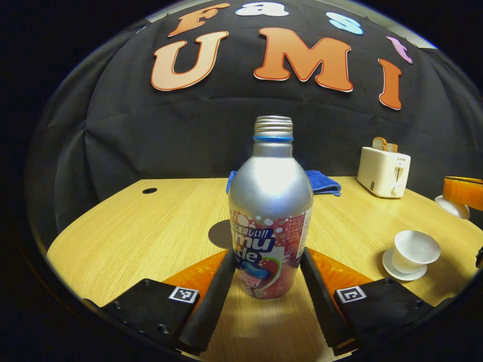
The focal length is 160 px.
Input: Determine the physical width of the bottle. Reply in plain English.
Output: About 53 mm across.
